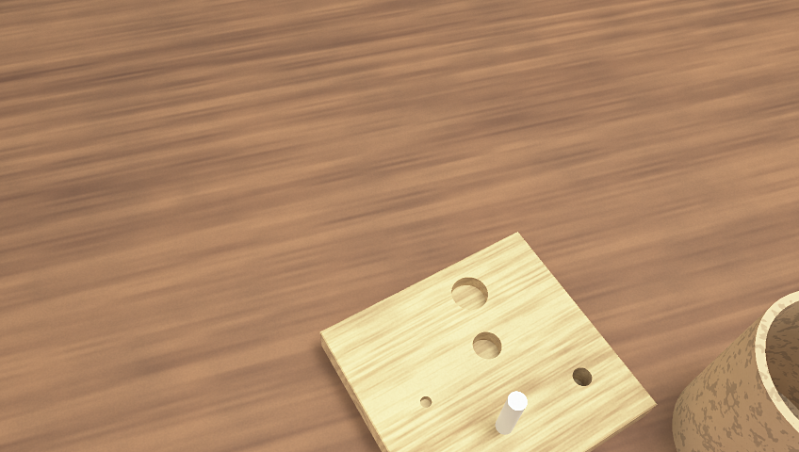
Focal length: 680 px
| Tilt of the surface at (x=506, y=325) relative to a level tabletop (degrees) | 0 |
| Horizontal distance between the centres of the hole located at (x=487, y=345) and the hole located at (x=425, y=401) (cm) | 4 |
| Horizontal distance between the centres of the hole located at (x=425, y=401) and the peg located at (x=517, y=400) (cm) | 3 |
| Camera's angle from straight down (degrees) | 34 |
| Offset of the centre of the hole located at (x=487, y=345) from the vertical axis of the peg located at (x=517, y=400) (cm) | 3 |
